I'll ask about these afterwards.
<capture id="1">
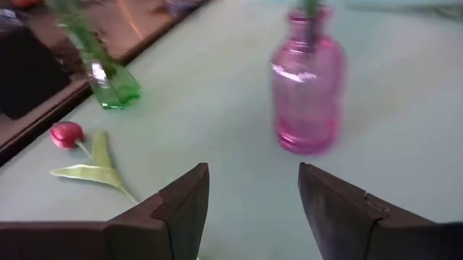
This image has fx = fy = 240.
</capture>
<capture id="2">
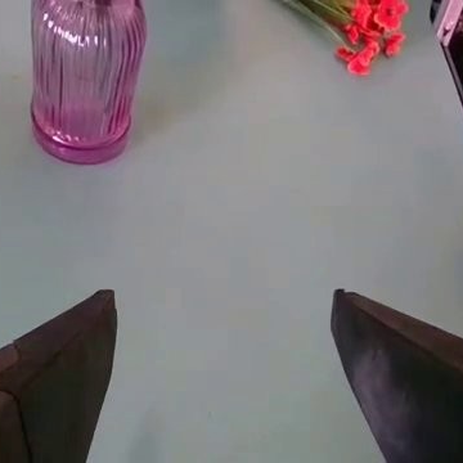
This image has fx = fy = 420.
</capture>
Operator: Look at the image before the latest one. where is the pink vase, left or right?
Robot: right
